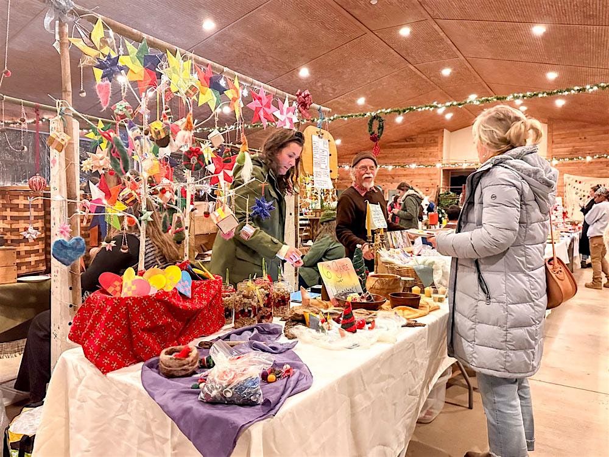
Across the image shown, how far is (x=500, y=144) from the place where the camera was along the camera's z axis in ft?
5.51

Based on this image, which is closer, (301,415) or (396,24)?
(301,415)

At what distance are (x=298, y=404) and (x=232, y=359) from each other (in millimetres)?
210

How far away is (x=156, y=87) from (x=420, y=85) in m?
8.18

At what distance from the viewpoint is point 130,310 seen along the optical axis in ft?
4.00

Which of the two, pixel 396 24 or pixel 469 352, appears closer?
pixel 469 352

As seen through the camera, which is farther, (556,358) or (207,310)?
(556,358)

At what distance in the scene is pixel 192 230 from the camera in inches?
119

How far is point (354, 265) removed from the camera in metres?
2.46

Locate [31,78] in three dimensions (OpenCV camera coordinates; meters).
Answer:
(-3.13, -1.71, 5.05)

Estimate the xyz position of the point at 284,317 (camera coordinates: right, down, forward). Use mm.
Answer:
(-76, 339, 1684)

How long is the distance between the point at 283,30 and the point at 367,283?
4375 mm

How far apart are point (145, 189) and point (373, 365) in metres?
0.89

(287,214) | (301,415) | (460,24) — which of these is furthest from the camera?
(460,24)

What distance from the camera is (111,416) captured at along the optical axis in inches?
47.5

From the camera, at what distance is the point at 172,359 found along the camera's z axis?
1.16m

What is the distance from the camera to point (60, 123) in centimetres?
148

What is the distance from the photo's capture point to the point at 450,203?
966cm

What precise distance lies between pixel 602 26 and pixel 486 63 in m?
2.48

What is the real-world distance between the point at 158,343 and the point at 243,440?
50cm

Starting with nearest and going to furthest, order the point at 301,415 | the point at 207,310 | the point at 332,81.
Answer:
1. the point at 301,415
2. the point at 207,310
3. the point at 332,81

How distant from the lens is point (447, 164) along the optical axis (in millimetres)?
12352

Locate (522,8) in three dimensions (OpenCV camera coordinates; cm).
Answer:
(250, -252, 505)
